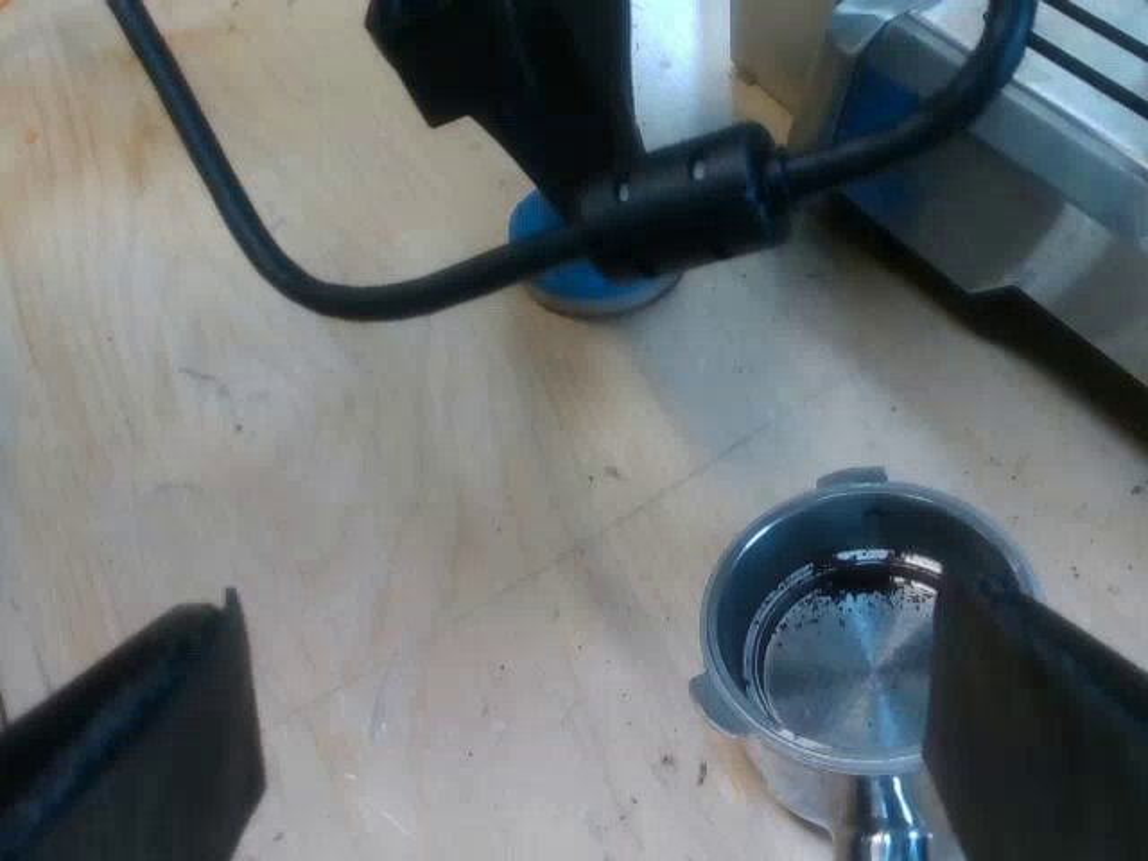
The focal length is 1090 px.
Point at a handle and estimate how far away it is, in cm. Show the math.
Pixel: (883, 829)
Edges: (843, 818), (921, 818)
Apparent size = 921 - 843 = 78 px
Real size ≈ 1.4 cm
Depth = focal length × real size / apparent size = 1090 × 1.4 / 78 = 19.6 cm
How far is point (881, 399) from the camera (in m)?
0.270
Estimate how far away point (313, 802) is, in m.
0.227
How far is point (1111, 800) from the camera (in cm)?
7.9
